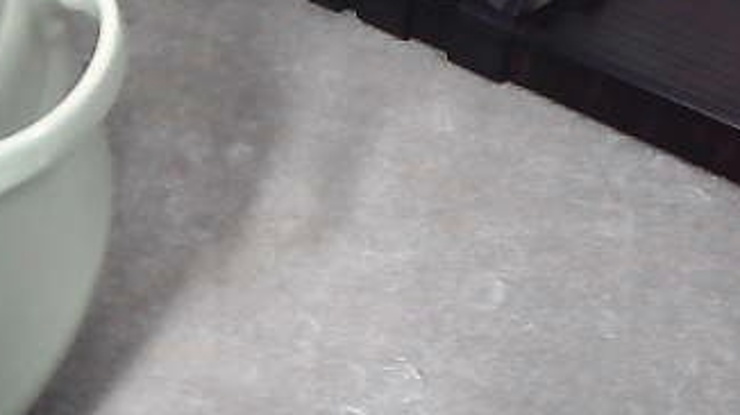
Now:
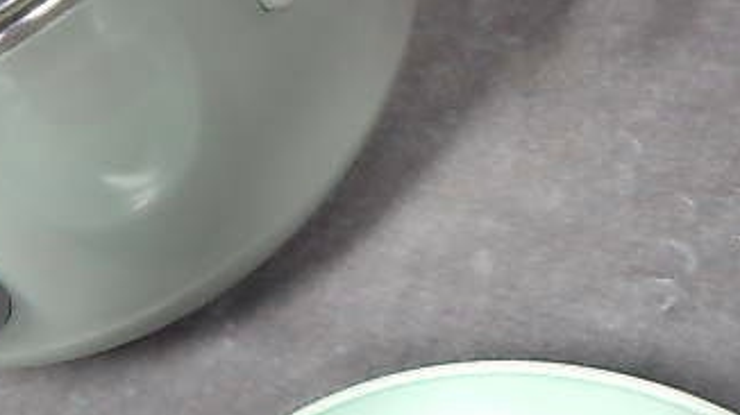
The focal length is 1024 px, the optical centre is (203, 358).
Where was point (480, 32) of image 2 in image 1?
[175, 229]
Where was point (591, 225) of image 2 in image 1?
[283, 398]
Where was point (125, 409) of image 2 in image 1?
out of view
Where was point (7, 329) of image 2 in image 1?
out of view
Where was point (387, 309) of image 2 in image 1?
out of view
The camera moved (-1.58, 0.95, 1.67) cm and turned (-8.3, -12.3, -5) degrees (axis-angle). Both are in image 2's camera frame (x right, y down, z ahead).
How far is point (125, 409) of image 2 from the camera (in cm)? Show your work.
In image 1: out of view, so can't triangulate
Estimated depth ≈ 31.9 cm
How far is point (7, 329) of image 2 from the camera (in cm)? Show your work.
In image 1: out of view, so can't triangulate
Estimated depth ≈ 28.1 cm
